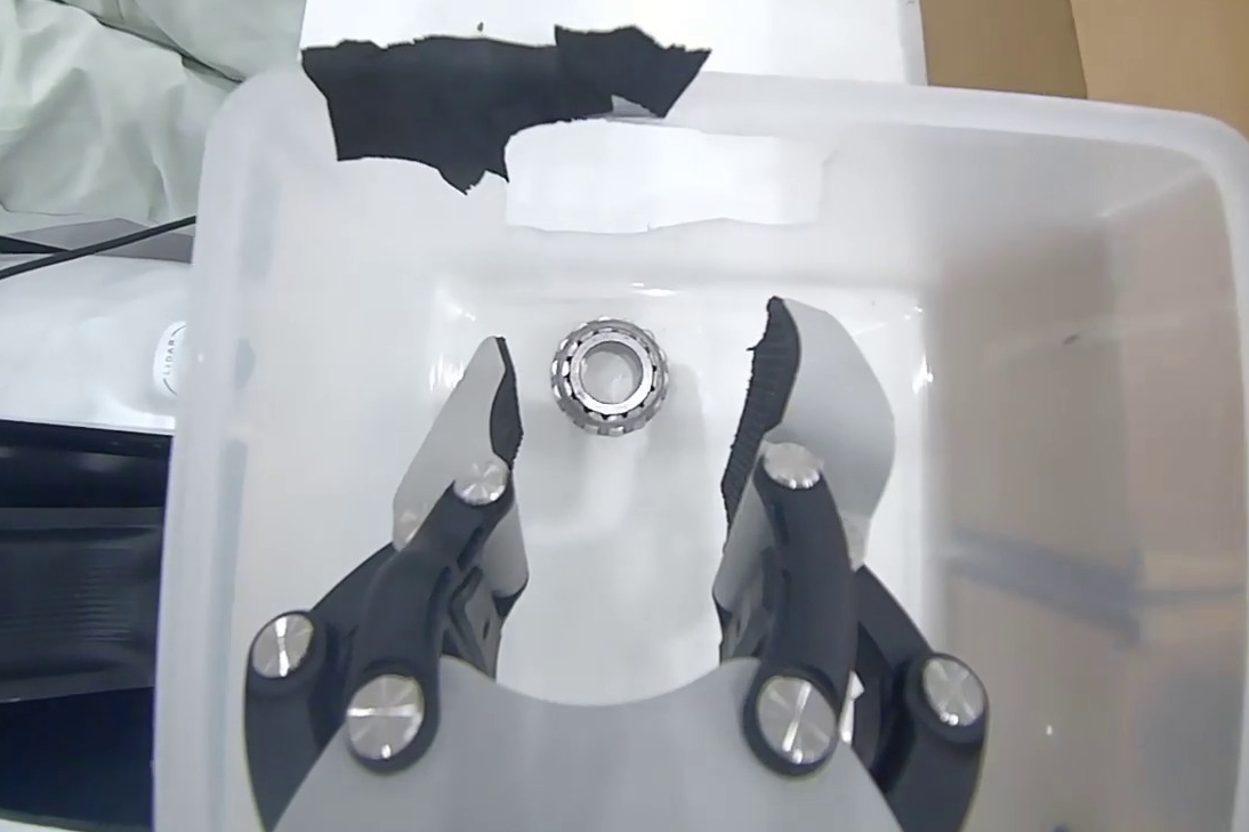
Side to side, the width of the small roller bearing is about 3.5 centimetres.
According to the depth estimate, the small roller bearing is 17.6 centimetres from the camera.
